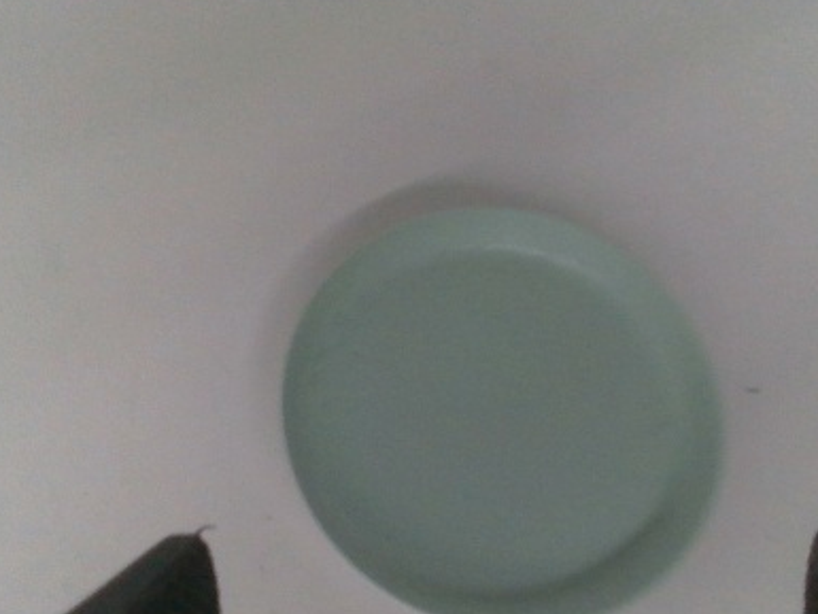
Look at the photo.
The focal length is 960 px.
What distance along the pointing axis separates the jaws from the mint bowl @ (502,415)? Tell me briefly.
Looks like 273 millimeters.

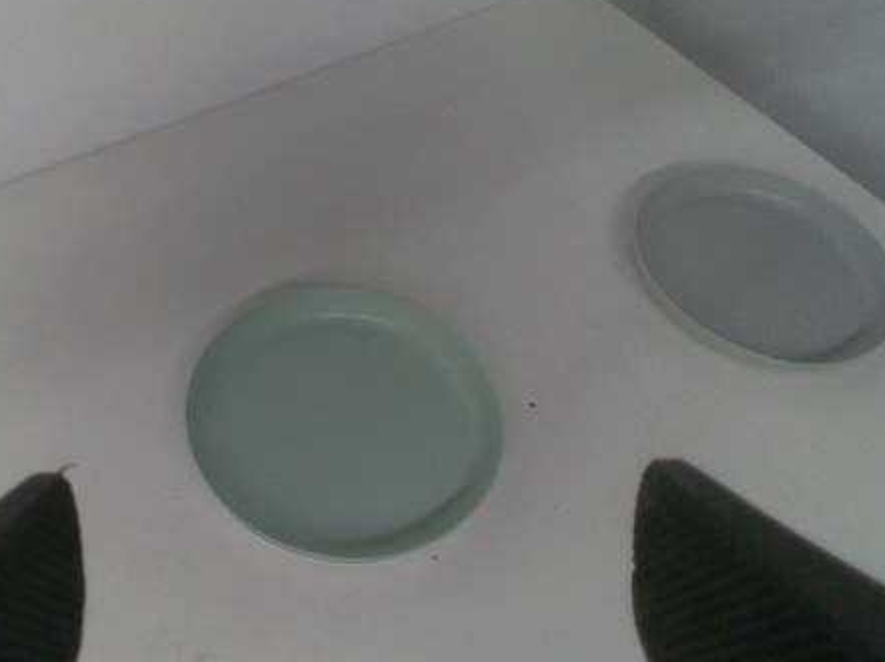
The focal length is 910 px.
What distance along the pointing axis separates the jaws from the pale mint green bowl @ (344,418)? Tell me briefly.
Looks like 376 millimeters.

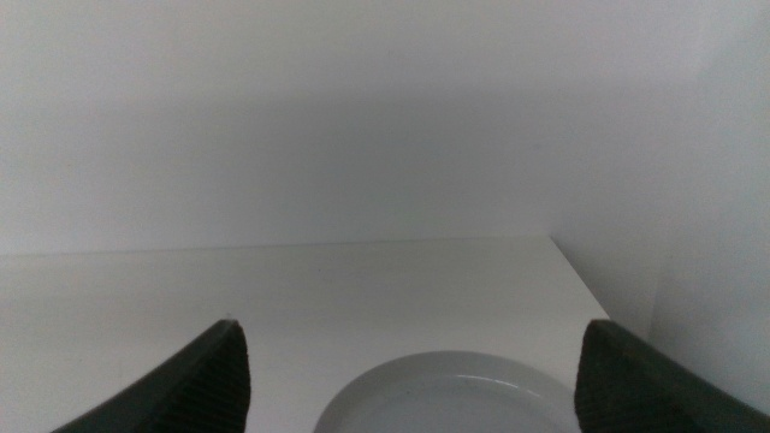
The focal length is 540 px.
What distance along the pointing axis separates the jaws from the grey bowl @ (451,391)? Tell me briefly.
Looks like 232 millimeters.

